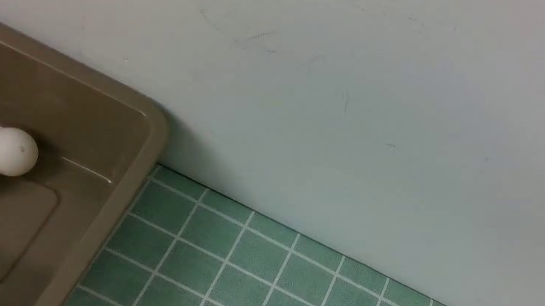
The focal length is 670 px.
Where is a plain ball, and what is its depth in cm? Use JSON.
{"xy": [9, 145], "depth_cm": 54.5}
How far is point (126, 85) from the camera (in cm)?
55.6
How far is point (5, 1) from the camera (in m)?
0.525
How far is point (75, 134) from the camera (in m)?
0.576
